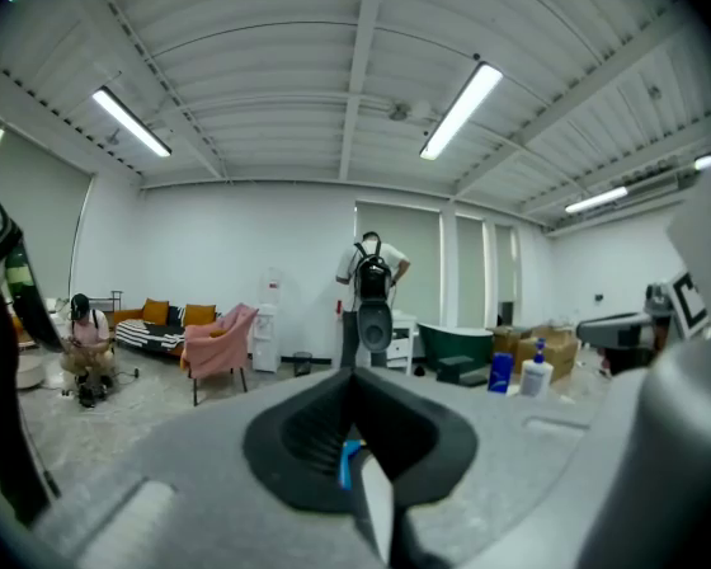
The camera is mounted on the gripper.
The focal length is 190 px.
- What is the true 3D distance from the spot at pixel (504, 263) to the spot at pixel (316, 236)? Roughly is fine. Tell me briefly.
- Estimated: 369cm.
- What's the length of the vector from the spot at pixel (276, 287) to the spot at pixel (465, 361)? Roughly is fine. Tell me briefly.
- Best guess: 229cm.
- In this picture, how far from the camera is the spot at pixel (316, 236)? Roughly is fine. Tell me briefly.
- Its depth is about 273cm.
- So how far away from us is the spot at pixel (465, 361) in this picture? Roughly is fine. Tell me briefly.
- It's about 42cm away.
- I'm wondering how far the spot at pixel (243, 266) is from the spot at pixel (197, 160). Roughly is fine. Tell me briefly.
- Looks like 184cm.
